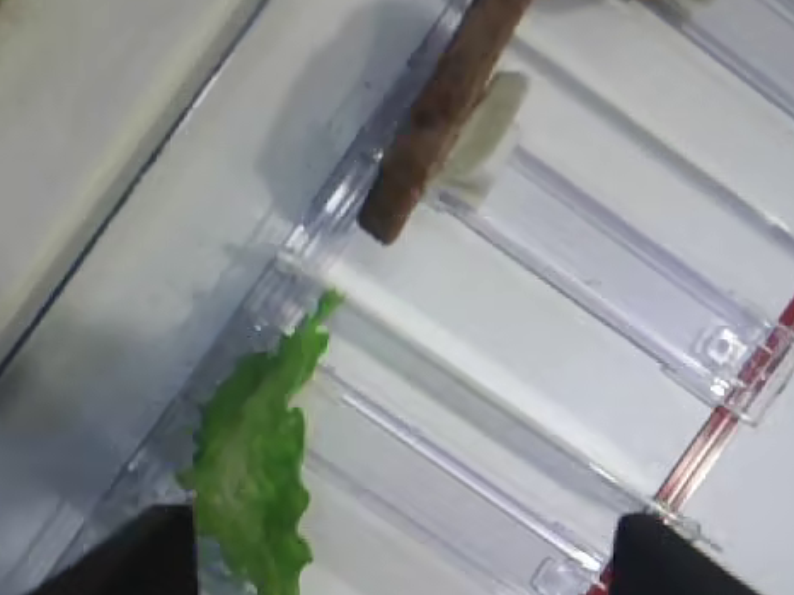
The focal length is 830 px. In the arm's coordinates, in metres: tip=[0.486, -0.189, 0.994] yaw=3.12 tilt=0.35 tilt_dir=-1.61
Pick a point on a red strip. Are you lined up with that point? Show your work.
Red strip: at (696, 462)
Spot straight below the gripper: (405, 434)
Gap right in the image ≈ 0.112 m
Gap up in the image ≈ -0.011 m
Image right, in the arm's axes = (cos(yaw), sin(yaw)) = (cos(3.12), sin(3.12)) = (-1.000, 0.022)
Image up, in the arm's axes = (-sin(yaw), cos(yaw)) = (-0.022, -1.000)
Move = gap right × image right + gap up × image up = 0.112 × (-1.000, 0.022) + (-0.011) × (-0.022, -1.000) = (-0.112, 0.013) m
Target = tip + move = (0.486, -0.189) + (-0.112, 0.013) = (0.374, -0.176) m
Distance to move = √((-0.112)² + 0.013²) = 0.113 m
Lined up (within 0.02 m)? 0.113 ≥ 0.02, so no
